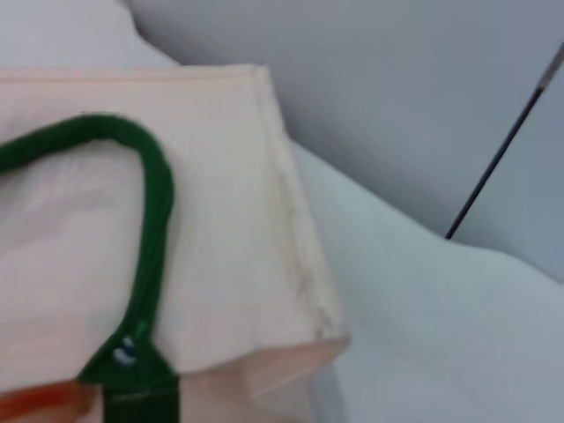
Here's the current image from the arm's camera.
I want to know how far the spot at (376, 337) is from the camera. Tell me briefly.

Close to 32.2 centimeters.

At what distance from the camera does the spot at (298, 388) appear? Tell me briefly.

29.3 centimeters.

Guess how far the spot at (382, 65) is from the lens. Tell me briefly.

The spot at (382, 65) sits about 35.7 centimeters away.

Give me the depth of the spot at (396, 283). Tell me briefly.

That's 35.1 centimeters.

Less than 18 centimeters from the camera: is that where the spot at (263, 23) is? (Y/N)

N

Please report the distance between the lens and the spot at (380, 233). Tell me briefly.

Somewhere near 37.8 centimeters.

